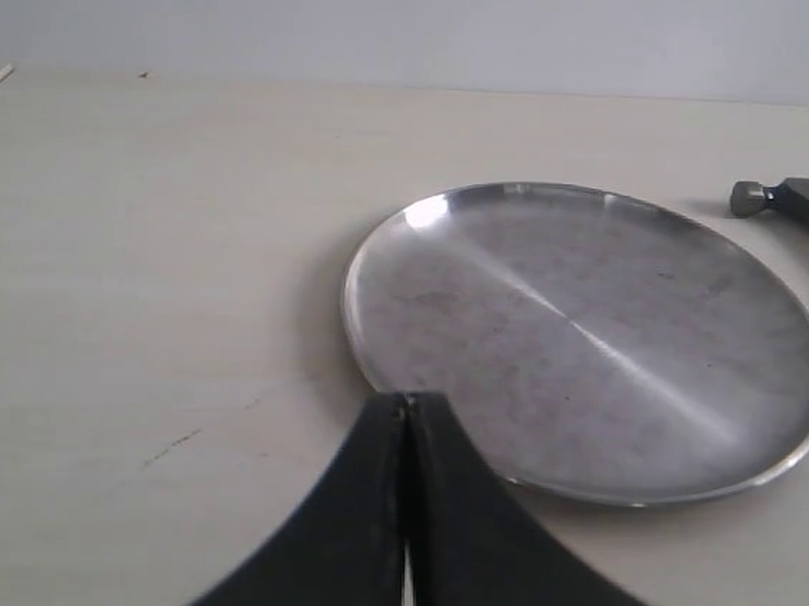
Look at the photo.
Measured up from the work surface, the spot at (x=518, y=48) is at 4.3 cm.
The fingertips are 16.9 cm off the work surface.
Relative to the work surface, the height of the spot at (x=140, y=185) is 0.0 cm.
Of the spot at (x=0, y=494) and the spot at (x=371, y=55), the spot at (x=0, y=494) is lower.
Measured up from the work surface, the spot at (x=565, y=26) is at 6.5 cm.
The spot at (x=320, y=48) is 3.5 cm above the work surface.
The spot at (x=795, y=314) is 1.5 cm above the work surface.
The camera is 26.4 cm above the work surface.
